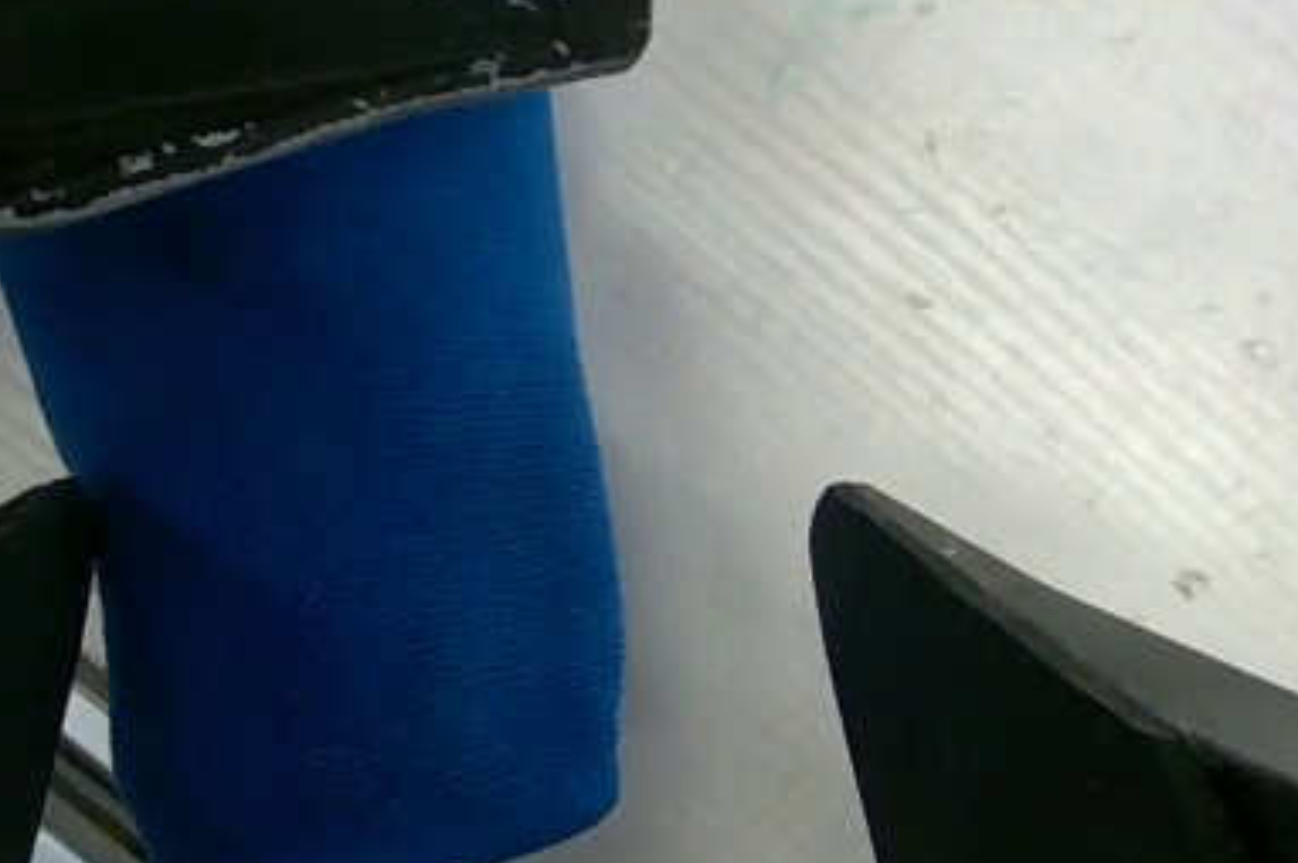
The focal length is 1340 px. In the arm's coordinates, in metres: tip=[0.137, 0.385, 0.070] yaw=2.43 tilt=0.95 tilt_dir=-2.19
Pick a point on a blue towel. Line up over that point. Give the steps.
Blue towel: at (304, 361)
Spot straight below the gripper: (449, 518)
Error right in the picture ≈ -0.015 m
Error up in the picture ≈ 0.017 m
Picture right, in the arm's axes = (cos(yaw), sin(yaw)) = (cos(2.43), sin(2.43)) = (-0.757, 0.653)
Picture up, in the arm's axes = (-sin(yaw), cos(yaw)) = (-0.653, -0.757)
Move = error right · picture right + error up · picture up = -0.015 · (-0.757, 0.653) + 0.017 · (-0.653, -0.757) = (0.000, -0.023) m
Target = tip + move = (0.137, 0.385) + (0.000, -0.023) = (0.137, 0.362) m
Distance to move = √(0.000² + (-0.023)²) = 0.023 m
Lined up to begin with (within 0.02 m)? 0.023 ≥ 0.02, so no
